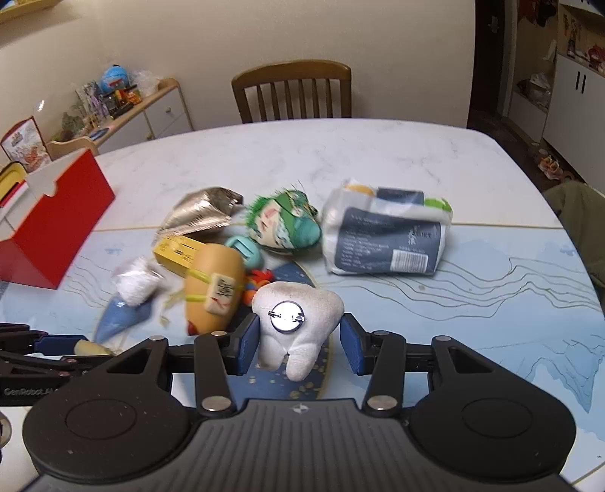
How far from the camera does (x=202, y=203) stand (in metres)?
0.285

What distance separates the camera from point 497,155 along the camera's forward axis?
0.371m

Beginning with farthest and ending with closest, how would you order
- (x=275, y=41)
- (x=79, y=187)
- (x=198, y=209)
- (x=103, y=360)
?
(x=275, y=41) > (x=79, y=187) > (x=198, y=209) > (x=103, y=360)

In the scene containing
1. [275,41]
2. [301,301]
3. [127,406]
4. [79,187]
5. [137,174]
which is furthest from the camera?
[275,41]

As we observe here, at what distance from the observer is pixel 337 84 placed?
92.1 centimetres

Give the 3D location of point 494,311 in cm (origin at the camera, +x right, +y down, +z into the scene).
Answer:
(17.4, 5.2, 20.4)

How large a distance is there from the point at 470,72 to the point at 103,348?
1390mm

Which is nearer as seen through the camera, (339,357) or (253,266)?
(339,357)

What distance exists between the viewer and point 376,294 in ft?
0.780

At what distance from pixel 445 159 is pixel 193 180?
38.9 cm

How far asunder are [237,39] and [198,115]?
409mm

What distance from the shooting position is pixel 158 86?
38.22 inches

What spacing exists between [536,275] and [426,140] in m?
0.288

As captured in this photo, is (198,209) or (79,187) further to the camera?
(79,187)

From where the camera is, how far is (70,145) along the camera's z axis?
60.6 cm

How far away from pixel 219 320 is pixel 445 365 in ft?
0.568

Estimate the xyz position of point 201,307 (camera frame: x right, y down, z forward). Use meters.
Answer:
(-0.074, 0.041, 0.202)

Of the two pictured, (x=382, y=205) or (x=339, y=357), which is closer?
(x=339, y=357)

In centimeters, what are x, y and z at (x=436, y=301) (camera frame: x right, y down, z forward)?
(12.0, 4.2, 22.3)

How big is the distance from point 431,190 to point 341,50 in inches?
35.86

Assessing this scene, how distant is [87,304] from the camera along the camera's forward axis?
0.267 meters

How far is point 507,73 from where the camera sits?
1792mm

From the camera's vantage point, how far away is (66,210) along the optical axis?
31.2cm
